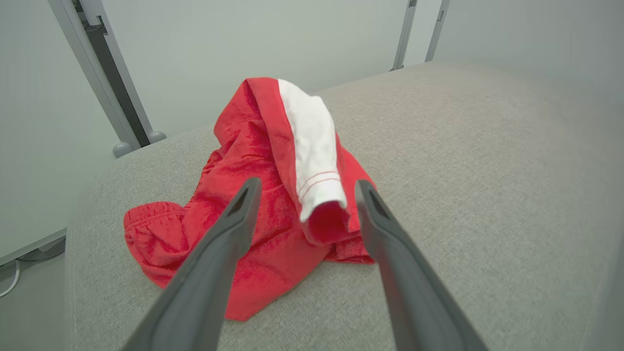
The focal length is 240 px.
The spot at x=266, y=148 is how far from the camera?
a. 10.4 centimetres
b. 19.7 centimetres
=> b. 19.7 centimetres
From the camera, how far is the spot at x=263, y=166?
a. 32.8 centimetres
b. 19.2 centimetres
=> b. 19.2 centimetres
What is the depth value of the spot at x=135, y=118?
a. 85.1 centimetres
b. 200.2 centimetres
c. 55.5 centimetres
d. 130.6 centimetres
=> c. 55.5 centimetres
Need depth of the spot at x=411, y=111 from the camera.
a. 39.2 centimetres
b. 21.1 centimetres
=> a. 39.2 centimetres
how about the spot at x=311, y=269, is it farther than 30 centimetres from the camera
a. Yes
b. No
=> b. No
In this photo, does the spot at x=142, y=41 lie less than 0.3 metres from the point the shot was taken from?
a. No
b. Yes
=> a. No
